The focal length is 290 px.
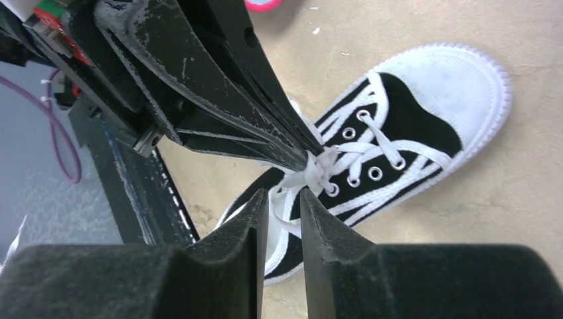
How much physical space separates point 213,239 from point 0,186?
70.9 centimetres

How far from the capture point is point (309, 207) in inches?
4.59

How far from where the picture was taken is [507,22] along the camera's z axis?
193 millimetres

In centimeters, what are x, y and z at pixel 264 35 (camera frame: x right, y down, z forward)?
(-2.2, -12.7, 28.4)

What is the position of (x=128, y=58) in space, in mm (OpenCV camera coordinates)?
(-52, -35, 94)

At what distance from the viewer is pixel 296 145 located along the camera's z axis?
0.149m

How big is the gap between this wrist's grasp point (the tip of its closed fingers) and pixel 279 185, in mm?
44

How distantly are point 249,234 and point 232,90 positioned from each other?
0.062 metres

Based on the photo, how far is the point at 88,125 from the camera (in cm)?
41.5

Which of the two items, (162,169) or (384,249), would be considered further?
(162,169)

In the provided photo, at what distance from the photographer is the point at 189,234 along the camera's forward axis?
32.4 centimetres

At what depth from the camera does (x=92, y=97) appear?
0.116 meters

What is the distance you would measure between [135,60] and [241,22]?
0.045 meters

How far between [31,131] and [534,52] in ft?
2.253

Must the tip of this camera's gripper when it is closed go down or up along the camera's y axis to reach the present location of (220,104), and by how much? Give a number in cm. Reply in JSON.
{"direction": "up", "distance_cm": 3.9}

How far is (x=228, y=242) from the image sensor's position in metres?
0.080

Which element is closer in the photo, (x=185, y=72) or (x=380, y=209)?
(x=185, y=72)

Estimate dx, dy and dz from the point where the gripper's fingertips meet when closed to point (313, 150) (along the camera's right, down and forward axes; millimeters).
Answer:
(16, -23, 10)

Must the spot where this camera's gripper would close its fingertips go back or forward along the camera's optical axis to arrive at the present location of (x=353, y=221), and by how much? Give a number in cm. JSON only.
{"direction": "forward", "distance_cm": 3.8}

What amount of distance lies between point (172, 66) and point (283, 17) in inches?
8.34

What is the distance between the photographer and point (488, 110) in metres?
0.165

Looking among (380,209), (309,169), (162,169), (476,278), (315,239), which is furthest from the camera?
(162,169)

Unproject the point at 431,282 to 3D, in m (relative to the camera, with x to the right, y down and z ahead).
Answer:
(0.016, 0.013, 0.032)

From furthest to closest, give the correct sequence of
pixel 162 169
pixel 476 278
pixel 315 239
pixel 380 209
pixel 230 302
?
pixel 162 169 → pixel 380 209 → pixel 315 239 → pixel 230 302 → pixel 476 278

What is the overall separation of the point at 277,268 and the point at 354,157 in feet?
0.294

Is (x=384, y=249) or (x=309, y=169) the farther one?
(x=309, y=169)

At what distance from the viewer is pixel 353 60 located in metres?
0.242
